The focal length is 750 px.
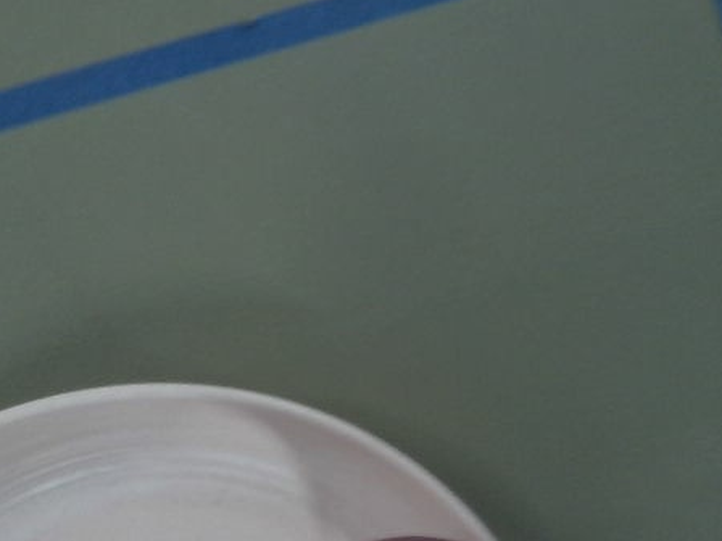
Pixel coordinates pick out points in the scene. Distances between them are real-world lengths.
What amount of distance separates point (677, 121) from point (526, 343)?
0.075 m

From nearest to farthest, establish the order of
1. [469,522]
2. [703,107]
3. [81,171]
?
[469,522] < [81,171] < [703,107]

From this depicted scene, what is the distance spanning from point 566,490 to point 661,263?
68mm

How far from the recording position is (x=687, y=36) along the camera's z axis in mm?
212

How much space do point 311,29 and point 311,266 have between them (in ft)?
0.203

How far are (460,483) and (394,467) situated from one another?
3.3 cm

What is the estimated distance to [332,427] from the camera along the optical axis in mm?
167

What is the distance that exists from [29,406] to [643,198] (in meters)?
0.164

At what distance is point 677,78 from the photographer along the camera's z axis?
211mm

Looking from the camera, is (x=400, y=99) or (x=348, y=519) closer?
(x=348, y=519)

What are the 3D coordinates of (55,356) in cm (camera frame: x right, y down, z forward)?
(-7.6, 2.2, 18.6)

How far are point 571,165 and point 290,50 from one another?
81mm

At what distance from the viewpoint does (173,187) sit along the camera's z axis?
19.2cm

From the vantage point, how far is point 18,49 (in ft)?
0.624

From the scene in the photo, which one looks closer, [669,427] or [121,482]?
[121,482]

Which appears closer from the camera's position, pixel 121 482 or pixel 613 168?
pixel 121 482

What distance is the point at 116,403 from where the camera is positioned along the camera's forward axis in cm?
16.2

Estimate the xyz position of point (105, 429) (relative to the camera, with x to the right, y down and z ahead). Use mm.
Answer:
(-57, 36, 166)

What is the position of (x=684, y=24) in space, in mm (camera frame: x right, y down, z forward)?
(90, -68, 212)

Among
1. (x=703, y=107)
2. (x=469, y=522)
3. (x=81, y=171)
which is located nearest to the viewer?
(x=469, y=522)

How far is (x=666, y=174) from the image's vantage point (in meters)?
0.209

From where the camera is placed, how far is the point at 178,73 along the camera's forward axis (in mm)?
194

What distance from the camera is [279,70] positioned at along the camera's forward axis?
19.7cm
